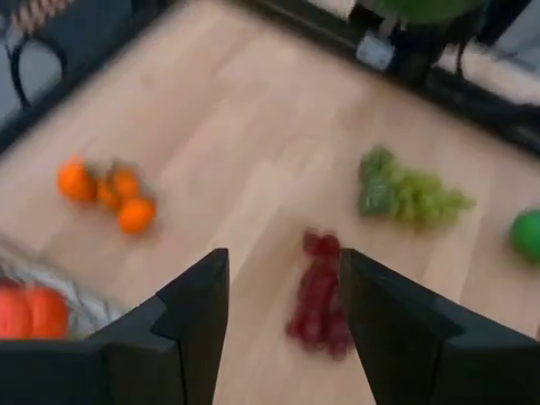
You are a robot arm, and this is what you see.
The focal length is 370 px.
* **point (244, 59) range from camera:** 0.541 m.
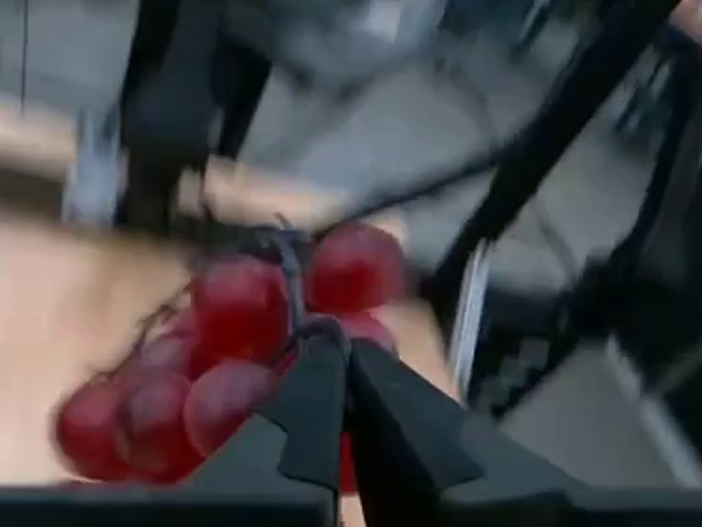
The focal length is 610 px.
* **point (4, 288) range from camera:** 0.498 m.
